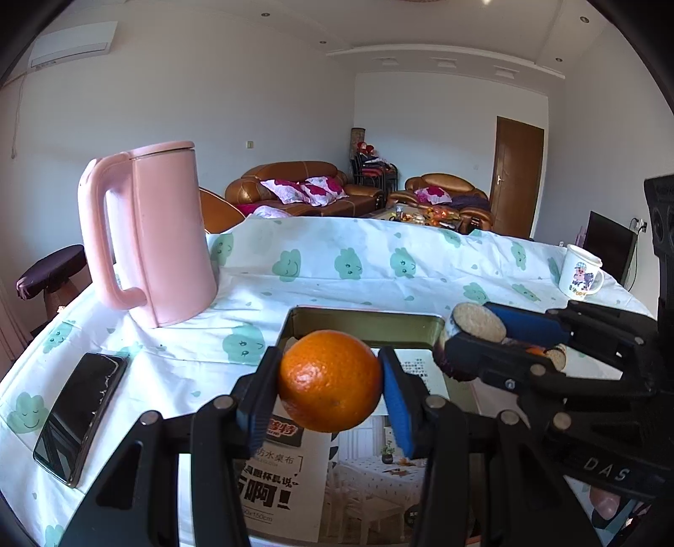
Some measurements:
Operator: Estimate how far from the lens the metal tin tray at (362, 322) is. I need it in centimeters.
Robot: 24.4 centimeters.
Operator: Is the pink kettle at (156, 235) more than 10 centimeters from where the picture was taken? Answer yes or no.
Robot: Yes.
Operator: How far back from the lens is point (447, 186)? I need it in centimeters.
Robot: 341.8 centimeters.
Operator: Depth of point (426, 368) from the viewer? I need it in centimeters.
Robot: 22.6 centimeters.
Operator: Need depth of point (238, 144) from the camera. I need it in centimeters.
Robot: 237.2 centimeters.
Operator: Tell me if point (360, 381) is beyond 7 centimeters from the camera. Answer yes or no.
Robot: Yes.
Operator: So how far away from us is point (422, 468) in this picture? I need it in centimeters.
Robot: 14.0 centimeters.
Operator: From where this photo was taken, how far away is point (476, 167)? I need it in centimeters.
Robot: 339.8 centimeters.
